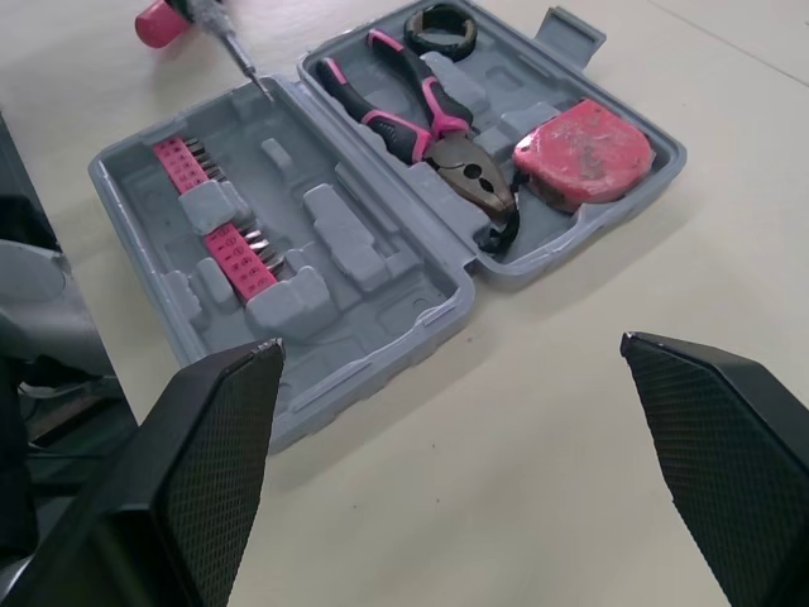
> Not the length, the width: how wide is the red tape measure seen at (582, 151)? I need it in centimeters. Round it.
I'd say 6 cm.
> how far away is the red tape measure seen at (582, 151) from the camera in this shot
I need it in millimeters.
Its depth is about 240 mm.
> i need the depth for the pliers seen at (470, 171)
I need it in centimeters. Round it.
Maybe 25 cm.
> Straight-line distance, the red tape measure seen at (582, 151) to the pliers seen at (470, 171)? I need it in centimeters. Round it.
The distance is about 5 cm.
